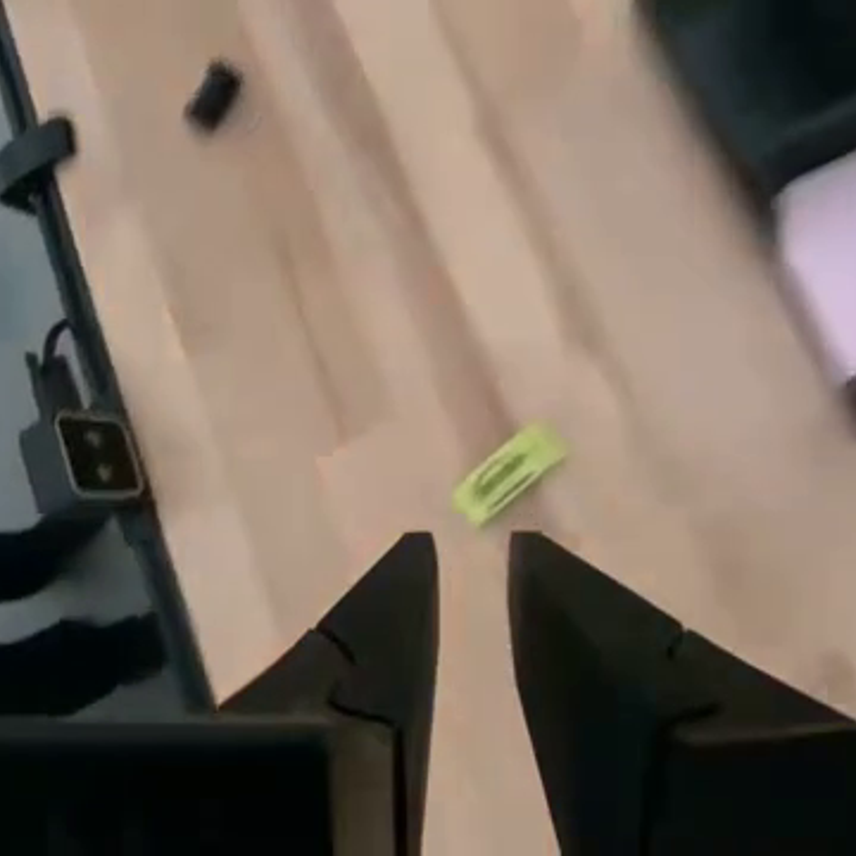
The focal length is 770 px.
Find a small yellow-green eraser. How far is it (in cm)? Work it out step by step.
Position in the image: (529, 452)
Edges: (460, 513), (555, 434)
Size in pixels = sqrt((555 - 460)^2 + (513 - 434)^2) = 124 px
Actual size ≈ 5.2 cm
Distance = focal length * actual size / size in pixels = 770 * 5.2 / 124 = 32.3 cm
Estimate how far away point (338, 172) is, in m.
0.370
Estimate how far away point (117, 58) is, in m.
0.428
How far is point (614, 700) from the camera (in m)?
0.064
